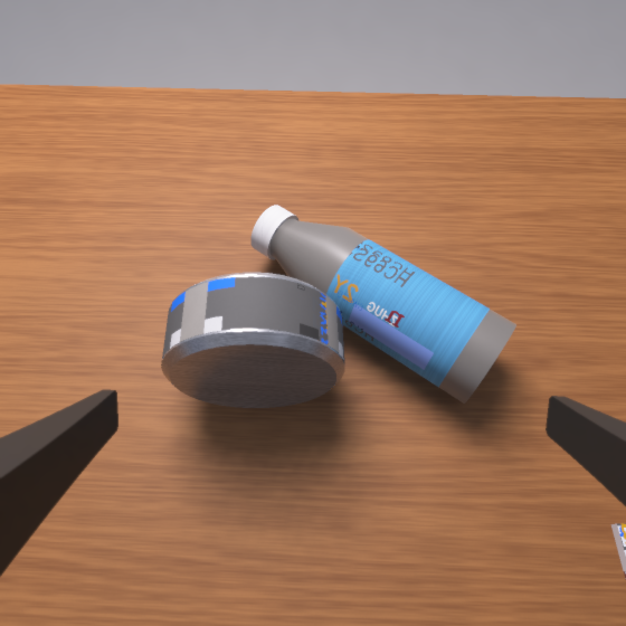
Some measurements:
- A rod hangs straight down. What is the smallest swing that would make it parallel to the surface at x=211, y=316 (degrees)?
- 70 degrees
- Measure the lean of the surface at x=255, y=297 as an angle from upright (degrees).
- 83 degrees
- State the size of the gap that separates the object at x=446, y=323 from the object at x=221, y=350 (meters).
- 0.01 meters
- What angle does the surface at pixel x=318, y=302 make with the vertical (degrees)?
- 44 degrees
